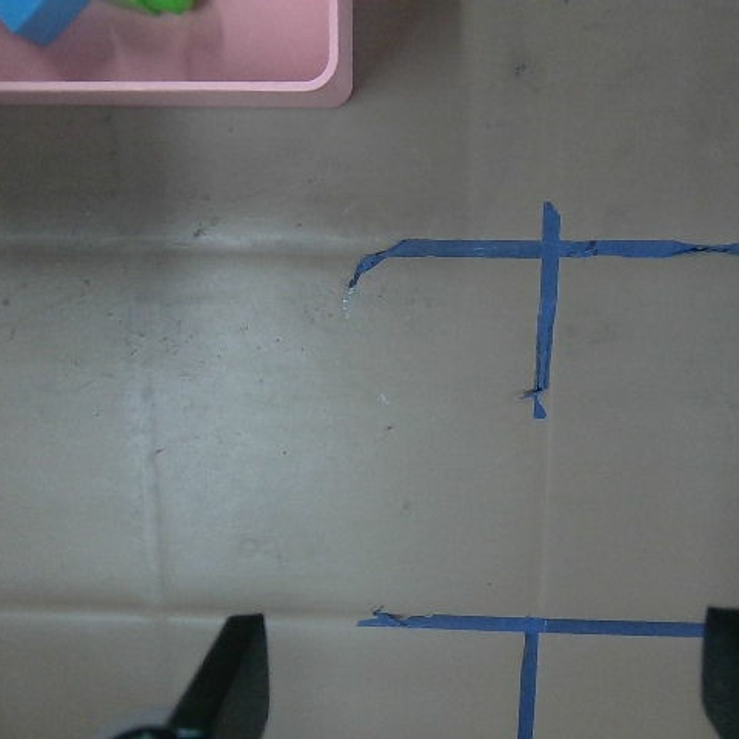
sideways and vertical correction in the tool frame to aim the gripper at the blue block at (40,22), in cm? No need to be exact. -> The gripper should go 22 cm to the left and 22 cm up.
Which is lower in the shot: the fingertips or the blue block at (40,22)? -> In the shot, the fingertips appear lower than the blue block at (40,22).
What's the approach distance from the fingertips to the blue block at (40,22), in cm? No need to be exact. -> Close to 25 cm.
